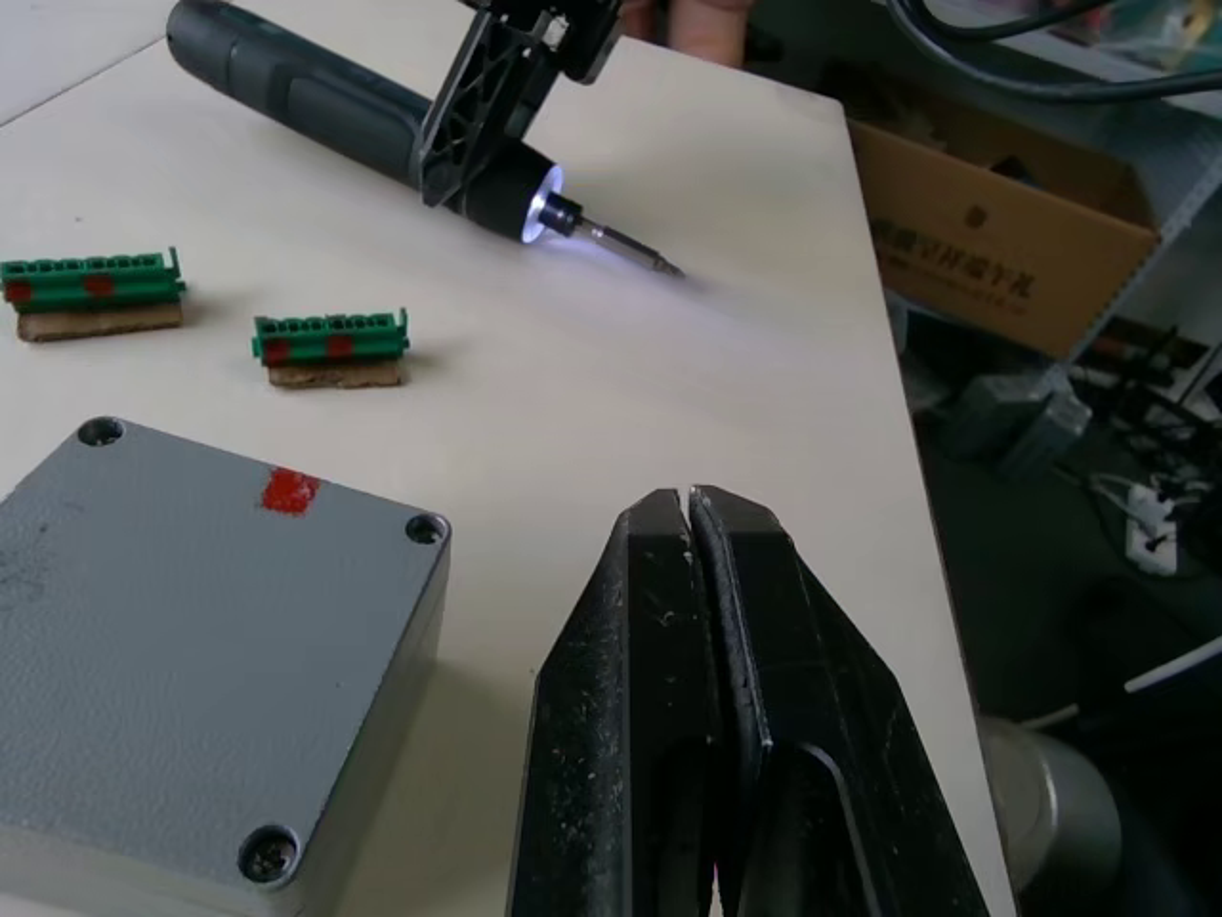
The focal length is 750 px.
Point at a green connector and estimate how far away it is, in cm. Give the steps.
Position in the image: (329, 339)
Edges: (252, 342), (404, 334)
Apparent span = sqrt((404 - 252)**2 + (342 - 334)**2) = 152 px
Actual span ~ 4.6 cm
Depth = focal length * actual span / apparent span = 750 * 4.6 / 152 = 22.7 cm
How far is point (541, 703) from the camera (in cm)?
6.2
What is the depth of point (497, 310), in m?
0.282
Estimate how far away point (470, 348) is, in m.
0.264
